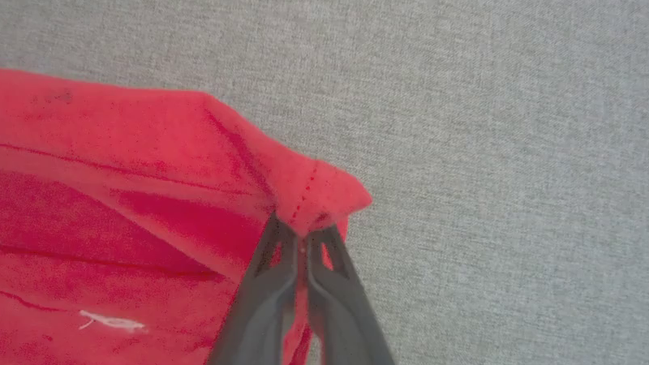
<question>please estimate depth for the surface at 455,285
In centimeters, please. Reply in plain English.</question>
<answer>Estimated at 17.1 cm.</answer>
<question>Please report the distance between the lens and the surface at 500,102. In centimeters, please. Reply in plain English.</question>
<answer>17.9 cm or so.</answer>
<question>Camera-to-surface at 500,19 range in centimeters? Reply in plain English.</question>
<answer>It's about 18.5 cm away.</answer>
